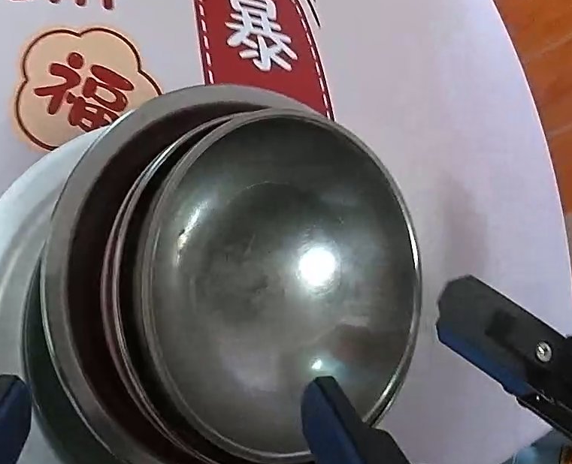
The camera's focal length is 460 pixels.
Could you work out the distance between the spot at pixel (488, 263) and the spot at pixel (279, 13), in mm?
274 millimetres.
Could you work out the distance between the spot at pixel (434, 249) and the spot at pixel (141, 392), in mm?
281 millimetres.
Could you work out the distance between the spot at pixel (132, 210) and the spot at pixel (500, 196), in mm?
415 millimetres.
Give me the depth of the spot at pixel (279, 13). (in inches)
12.4 inches.
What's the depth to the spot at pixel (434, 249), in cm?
34.8 centimetres.
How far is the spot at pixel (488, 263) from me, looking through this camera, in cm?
39.6 centimetres.
